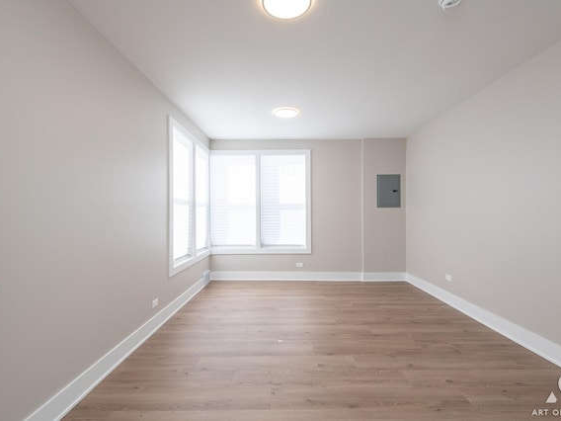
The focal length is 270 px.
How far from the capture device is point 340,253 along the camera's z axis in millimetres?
5193

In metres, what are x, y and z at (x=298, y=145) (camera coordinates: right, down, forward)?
(0.36, -1.26, 5.22)

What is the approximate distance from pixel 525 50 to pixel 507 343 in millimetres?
2744

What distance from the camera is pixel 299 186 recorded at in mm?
5265

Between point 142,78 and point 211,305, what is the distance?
2895 mm

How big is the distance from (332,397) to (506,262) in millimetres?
2319

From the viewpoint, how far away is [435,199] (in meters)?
4.10

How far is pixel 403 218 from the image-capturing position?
505cm

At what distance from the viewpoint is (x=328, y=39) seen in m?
2.19

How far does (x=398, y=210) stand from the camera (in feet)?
16.6

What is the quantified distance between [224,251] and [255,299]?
1.50 m

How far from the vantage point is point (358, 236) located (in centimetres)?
517

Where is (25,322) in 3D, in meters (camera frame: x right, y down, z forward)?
(-1.43, 0.63, 1.55)

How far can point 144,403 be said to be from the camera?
1866 millimetres

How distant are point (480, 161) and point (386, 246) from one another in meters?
2.35

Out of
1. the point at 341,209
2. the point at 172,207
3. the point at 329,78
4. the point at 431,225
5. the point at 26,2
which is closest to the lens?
the point at 26,2

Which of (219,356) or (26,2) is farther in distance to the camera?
(219,356)

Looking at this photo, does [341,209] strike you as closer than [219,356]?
No

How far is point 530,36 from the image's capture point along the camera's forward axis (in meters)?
2.14

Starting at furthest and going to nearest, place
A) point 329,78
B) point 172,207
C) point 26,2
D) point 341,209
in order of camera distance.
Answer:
point 341,209 > point 172,207 > point 329,78 > point 26,2

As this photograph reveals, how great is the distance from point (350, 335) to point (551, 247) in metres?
1.98

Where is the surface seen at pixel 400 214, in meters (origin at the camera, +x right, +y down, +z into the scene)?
(2.28, 0.09, 5.05)
